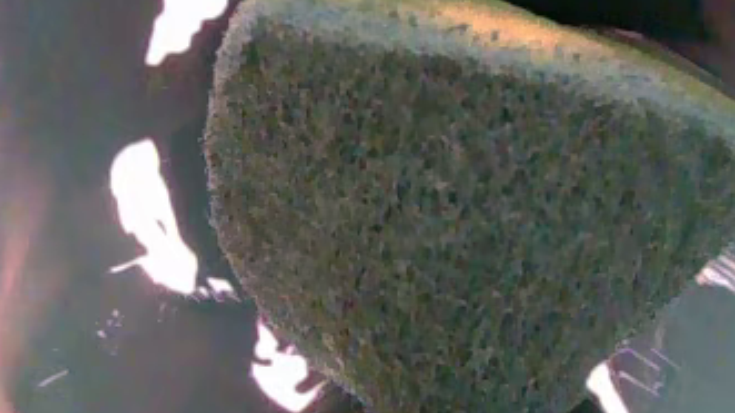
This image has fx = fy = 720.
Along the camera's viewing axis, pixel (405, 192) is 6.8 centimeters out.
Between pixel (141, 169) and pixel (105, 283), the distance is 1.9 centimeters.
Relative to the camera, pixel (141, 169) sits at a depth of 10.1 centimeters.
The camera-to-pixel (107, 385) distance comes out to 11.7 centimeters.
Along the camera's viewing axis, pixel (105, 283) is 10.9 centimeters out.
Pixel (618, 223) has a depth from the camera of 6.6 centimeters.
